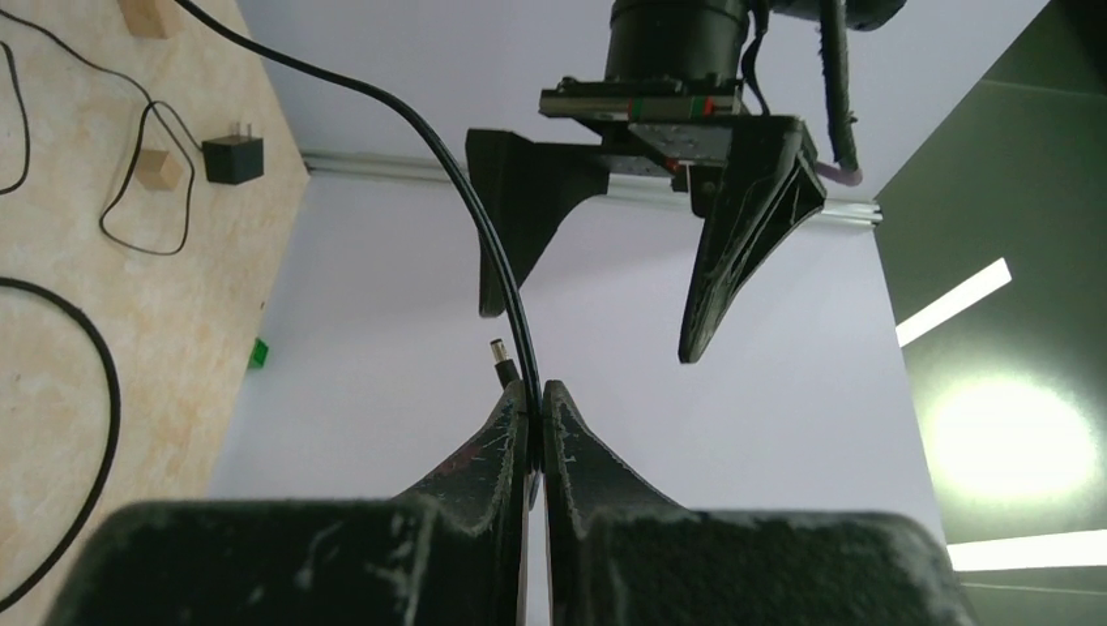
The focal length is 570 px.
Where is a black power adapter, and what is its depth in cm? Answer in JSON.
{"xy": [236, 150], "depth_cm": 59.2}
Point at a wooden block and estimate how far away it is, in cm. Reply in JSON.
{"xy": [159, 170], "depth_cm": 48.3}
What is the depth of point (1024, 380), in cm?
135.7
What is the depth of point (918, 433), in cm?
80.3
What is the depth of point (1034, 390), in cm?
134.6
